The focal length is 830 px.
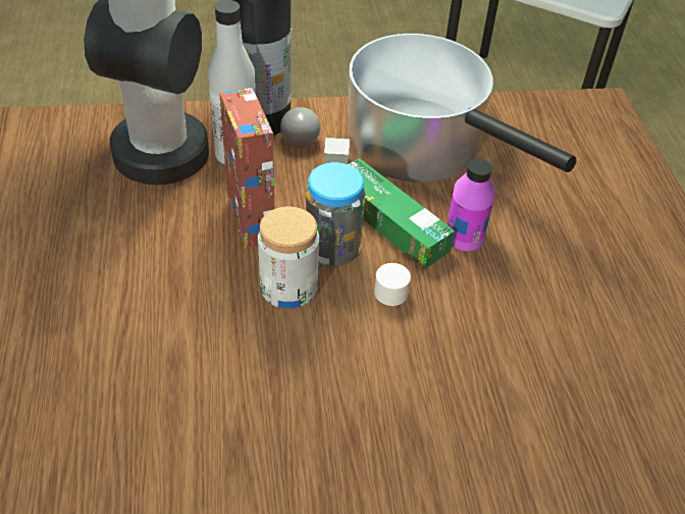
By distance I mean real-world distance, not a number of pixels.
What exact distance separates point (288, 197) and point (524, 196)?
0.329 m

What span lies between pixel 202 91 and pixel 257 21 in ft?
4.527

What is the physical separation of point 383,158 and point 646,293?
393mm

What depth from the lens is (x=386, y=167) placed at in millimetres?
1154

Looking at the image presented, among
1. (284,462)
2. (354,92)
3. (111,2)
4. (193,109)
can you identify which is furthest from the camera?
(193,109)

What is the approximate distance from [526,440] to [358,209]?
12.85 inches

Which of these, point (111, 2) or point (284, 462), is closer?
point (284, 462)

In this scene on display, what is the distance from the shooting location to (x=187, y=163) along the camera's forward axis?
112.1cm

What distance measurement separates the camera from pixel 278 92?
1.166 m

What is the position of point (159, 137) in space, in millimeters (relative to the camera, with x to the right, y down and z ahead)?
(-241, -158, 1103)

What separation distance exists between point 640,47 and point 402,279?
206.4cm

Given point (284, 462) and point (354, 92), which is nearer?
point (284, 462)

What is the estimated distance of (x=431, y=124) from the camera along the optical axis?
108.4cm

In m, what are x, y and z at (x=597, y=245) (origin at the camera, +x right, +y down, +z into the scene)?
(0.342, -0.016, 1.091)

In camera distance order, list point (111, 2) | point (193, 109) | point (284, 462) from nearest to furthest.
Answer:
1. point (284, 462)
2. point (111, 2)
3. point (193, 109)

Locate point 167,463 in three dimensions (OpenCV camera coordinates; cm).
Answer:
(-17.7, 21.0, 85.0)

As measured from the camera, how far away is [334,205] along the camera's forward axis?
965 millimetres

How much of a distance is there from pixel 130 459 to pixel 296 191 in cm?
43.7

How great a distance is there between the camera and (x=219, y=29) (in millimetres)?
1026

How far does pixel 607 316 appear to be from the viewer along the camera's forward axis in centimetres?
100.7

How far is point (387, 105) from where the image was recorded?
127.1cm

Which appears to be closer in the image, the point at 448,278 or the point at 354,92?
the point at 448,278

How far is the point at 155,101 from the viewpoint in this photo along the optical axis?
41.80 inches
